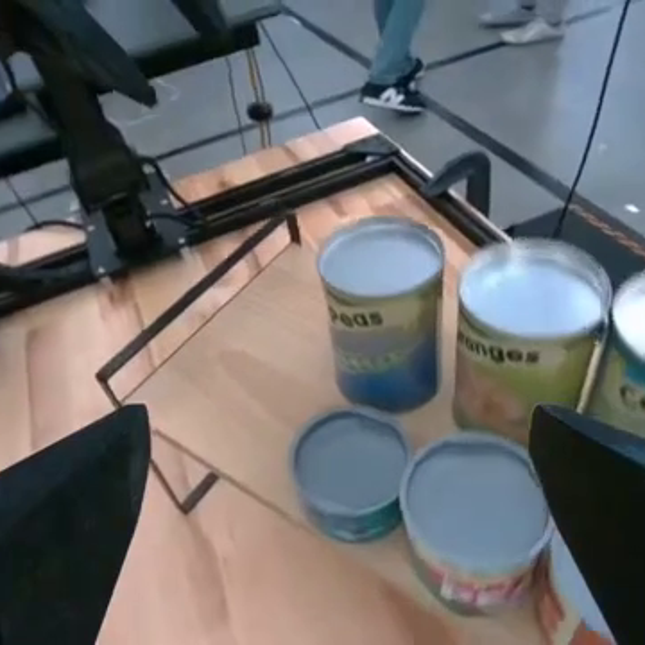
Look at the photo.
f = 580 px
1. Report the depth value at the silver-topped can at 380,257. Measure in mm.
310 millimetres
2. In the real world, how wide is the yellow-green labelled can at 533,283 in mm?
61 millimetres
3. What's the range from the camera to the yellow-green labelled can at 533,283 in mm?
278 millimetres
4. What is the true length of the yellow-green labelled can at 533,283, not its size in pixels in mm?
103 millimetres
